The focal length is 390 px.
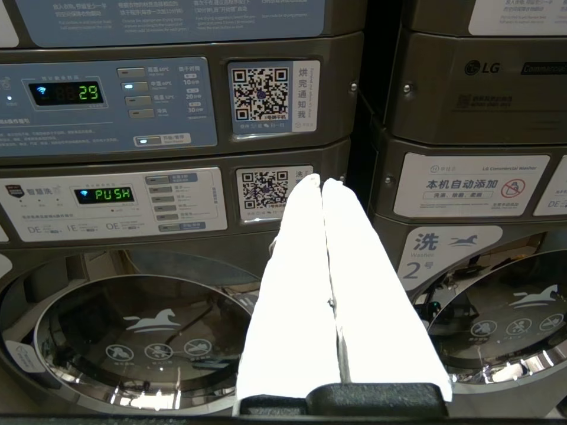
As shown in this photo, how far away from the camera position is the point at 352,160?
60.3cm

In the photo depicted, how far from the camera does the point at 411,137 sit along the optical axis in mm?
500

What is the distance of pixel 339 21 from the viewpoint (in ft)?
1.32

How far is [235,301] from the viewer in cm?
68.5

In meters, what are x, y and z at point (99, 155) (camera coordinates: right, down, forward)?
(-0.216, -0.067, 0.458)

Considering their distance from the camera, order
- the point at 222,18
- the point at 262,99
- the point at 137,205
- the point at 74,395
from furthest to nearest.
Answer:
1. the point at 74,395
2. the point at 137,205
3. the point at 262,99
4. the point at 222,18

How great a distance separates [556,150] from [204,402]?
0.79 meters

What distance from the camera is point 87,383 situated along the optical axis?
782 mm

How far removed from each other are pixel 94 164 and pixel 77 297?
307 mm

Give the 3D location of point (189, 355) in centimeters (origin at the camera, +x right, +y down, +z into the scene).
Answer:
(-18.6, 28.5, 77.2)

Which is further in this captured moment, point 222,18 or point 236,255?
point 236,255

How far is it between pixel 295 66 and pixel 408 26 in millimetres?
135

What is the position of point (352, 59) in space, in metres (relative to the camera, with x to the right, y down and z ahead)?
(0.079, -0.173, 0.441)

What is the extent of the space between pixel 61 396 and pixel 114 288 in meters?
0.34

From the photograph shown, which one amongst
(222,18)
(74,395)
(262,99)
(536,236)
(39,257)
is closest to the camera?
(222,18)

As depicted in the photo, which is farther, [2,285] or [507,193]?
[2,285]

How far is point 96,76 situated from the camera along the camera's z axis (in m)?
0.40

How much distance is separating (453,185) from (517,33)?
7.86 inches

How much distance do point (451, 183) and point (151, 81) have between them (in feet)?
1.32

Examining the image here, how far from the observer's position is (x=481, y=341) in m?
0.83

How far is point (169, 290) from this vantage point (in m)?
0.66

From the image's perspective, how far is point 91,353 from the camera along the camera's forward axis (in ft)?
2.46
